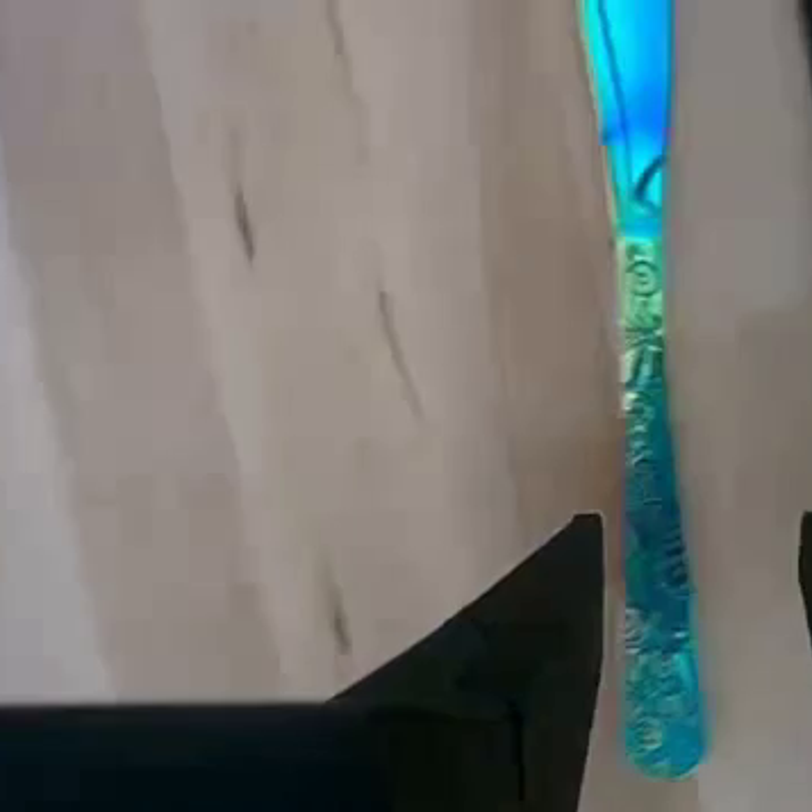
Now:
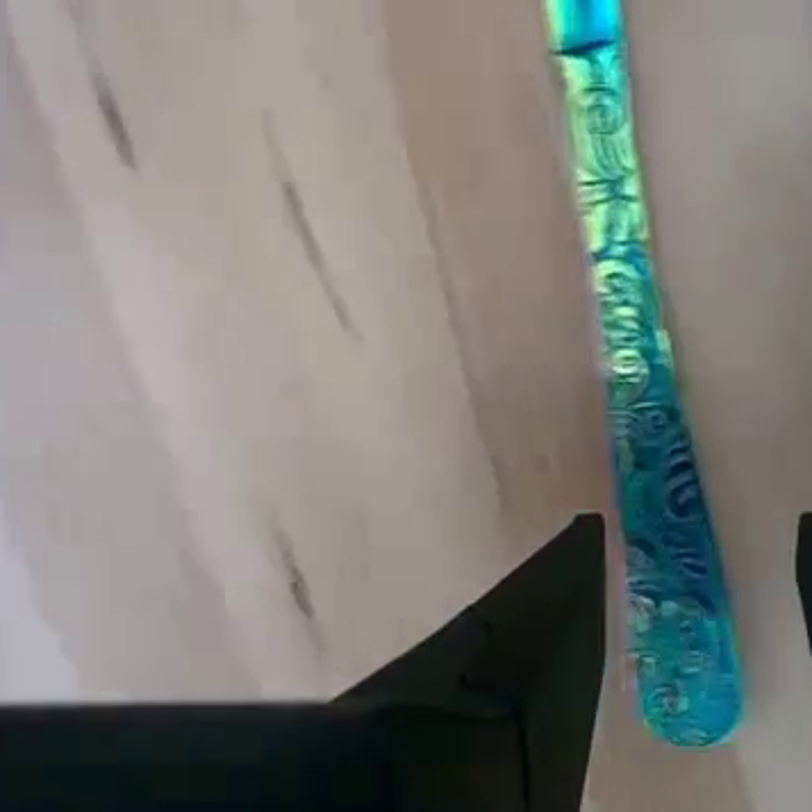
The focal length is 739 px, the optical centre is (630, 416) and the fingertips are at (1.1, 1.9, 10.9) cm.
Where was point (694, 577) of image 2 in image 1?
[677, 636]
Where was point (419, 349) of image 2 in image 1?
[470, 426]
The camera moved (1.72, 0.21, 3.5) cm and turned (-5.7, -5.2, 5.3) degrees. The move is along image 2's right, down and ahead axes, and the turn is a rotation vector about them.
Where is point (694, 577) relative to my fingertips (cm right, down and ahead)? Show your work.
Same point in image 1: (677, 636)
Lens distortion: small
With the camera's turn undone = (677, 636) rotated by (5.7, 5.2, -5.3) degrees = (760, 552)
Disparity in x = 760 − 694 = 66 px
Pixels from centre = 760 − 630 = 130 px
Depth = (focal length × move right − pixels from centre × move ahead) ÷ disparity = (739 × 1.72 − 130 × 3.5) ÷ 66 = (1271.08 − 455) ÷ 66 = 816.08 ÷ 66 = 12.4 cm
Right of the camera = (x − centre x) × depth ÷ focal length = (694 − 630) × 12.4 ÷ 739 = 1.1 cm
Down from the camera = (y − centre y) × depth ÷ focal length = (577 − 416) × 12.4 ÷ 739 = 2.7 cm
From the fingertips = (right, down, depth) − fingertips = (1.1, 2.7, 12.4) − (1.1, 1.9, 10.9) = (0.0, 0.8, 1.5) cm
Would the fingertips close on that exact spot? maybe
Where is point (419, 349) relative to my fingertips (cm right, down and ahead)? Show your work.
Same point in image 1: (470, 426)
Lens distortion: small
With the camera's turn undone = (470, 426) rotated by (5.7, 5.2, -5.3) degrees = (537, 364)
Disparity in x = 537 − 419 = 118 px
Pixels from centre = 537 − 630 = -93 px
Depth = (focal length × move right − pixels from centre × move ahead) ÷ disparity = (739 × 1.72 − (-93) × 3.5) ÷ 118 = (1271.08 − (-325.5)) ÷ 118 = 1596.58 ÷ 118 = 13.5 cm
Right of the camera = (x − centre x) × depth ÷ focal length = (419 − 630) × 13.5 ÷ 739 = -3.9 cm
Down from the camera = (y − centre y) × depth ÷ focal length = (349 − 416) × 13.5 ÷ 739 = -1.2 cm
From the fingertips = (right, down, depth) − fingertips = (-3.9, -1.2, 13.5) − (1.1, 1.9, 10.9) = (-5.0, -3.1, 2.6) cm
Would the fingertips close on that exact spot? no
